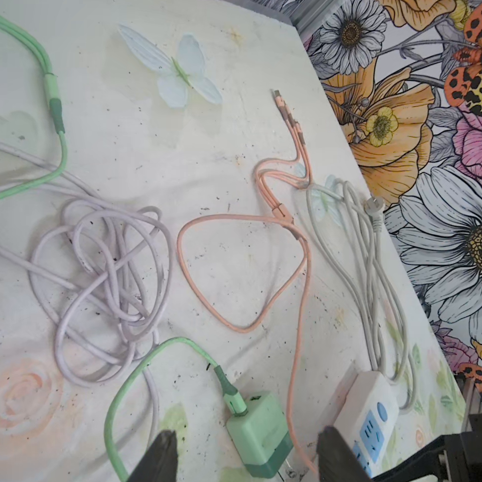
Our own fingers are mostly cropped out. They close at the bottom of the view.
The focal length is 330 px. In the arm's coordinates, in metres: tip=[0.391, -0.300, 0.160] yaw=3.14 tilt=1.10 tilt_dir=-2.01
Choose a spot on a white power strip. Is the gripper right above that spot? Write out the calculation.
White power strip: pixel (366, 420)
Where the gripper would land: (82, 449)
Error right in the picture ≈ 0.256 m
Error up in the picture ≈ 0.019 m
Picture right, in the arm's axes = (cos(yaw), sin(yaw)) = (cos(3.14), sin(3.14)) = (-1.000, 0.002)
Picture up, in the arm's axes = (-sin(yaw), cos(yaw)) = (-0.002, -1.000)
Move = error right × picture right + error up × picture up = 0.256 × (-1.000, 0.002) + 0.019 × (-0.002, -1.000) = (-0.256, -0.018) m
Goal = tip + move = (0.391, -0.300) + (-0.256, -0.018) = (0.135, -0.318) m
Distance to move = √((-0.256)² + (-0.018)²) = 0.257 m
Lined up (within 0.02 m)? 0.257 ≥ 0.02, so no
